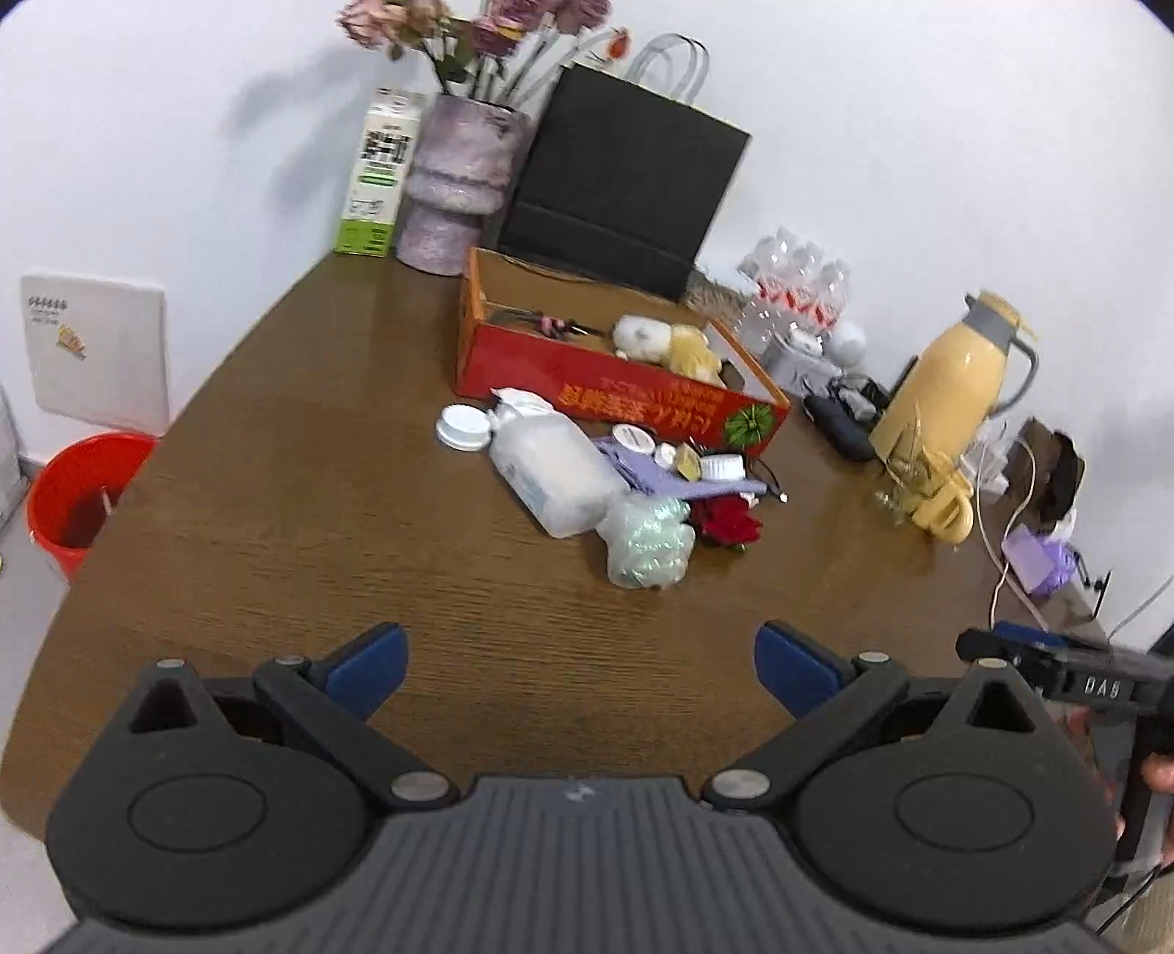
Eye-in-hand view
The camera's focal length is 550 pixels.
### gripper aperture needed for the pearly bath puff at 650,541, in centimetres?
My estimate is 5.9 cm.

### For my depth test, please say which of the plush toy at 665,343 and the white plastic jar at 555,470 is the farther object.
I'd go with the plush toy.

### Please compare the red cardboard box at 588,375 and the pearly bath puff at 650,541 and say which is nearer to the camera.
The pearly bath puff.

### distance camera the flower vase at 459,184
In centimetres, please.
57.6 cm or so.

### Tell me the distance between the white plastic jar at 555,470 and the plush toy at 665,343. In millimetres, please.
Looks like 330 mm.

